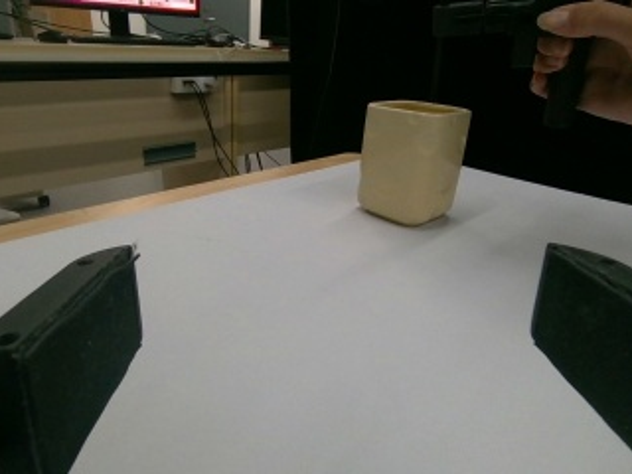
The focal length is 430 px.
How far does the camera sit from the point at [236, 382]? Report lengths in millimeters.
222 mm
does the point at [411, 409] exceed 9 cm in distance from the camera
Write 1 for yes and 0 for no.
1
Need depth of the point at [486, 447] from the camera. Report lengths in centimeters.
20.0 cm
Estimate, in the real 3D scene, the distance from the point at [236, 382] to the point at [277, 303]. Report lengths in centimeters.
7.8 cm
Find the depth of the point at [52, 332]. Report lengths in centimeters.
6.0 cm
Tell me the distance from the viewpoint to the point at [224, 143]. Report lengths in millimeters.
1662 mm
